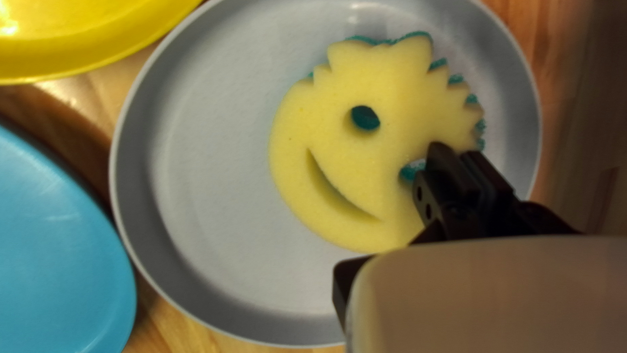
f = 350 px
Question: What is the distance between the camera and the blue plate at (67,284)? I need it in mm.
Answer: 219 millimeters

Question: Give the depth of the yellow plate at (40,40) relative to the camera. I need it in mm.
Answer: 158 millimeters

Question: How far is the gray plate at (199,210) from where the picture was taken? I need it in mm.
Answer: 214 millimeters

